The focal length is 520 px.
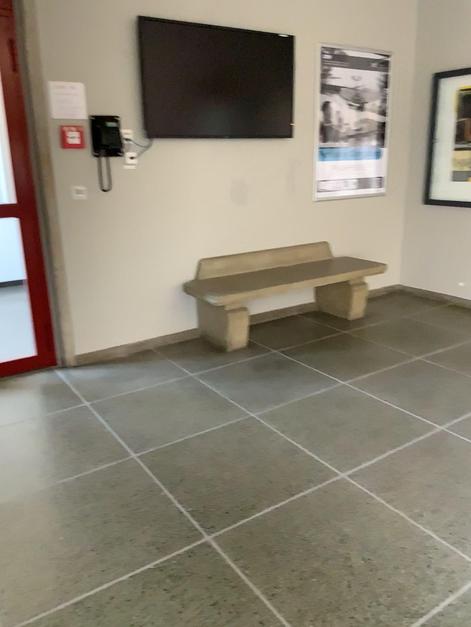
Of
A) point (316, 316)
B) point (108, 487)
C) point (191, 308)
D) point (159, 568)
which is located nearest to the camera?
point (159, 568)

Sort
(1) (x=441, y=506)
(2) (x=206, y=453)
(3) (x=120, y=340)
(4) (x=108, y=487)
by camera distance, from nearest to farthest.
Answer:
(1) (x=441, y=506) < (4) (x=108, y=487) < (2) (x=206, y=453) < (3) (x=120, y=340)

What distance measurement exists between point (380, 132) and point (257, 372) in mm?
2653

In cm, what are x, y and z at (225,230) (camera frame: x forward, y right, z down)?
(407, -7, -59)

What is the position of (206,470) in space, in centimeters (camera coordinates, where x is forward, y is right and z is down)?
(233, -13, 73)

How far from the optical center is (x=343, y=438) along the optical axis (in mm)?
2562

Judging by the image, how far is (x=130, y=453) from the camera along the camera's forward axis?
246 cm

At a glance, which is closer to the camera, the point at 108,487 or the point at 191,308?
the point at 108,487

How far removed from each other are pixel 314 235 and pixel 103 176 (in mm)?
1936

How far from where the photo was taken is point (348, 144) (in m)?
4.54

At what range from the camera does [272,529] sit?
1.95m

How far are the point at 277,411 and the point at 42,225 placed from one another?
1.87 metres

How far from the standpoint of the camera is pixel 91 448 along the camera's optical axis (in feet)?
8.25

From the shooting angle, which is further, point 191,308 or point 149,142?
point 191,308

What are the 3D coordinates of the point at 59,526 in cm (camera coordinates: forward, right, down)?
(198, -66, 83)

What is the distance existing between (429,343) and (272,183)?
5.64 ft

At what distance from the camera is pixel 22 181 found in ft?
10.3

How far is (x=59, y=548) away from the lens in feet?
6.13

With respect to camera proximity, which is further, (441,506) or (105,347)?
(105,347)

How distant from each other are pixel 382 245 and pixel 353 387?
2.24 meters

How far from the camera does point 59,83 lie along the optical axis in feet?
10.3

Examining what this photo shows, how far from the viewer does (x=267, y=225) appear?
4.28 metres

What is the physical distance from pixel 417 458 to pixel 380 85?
3465mm
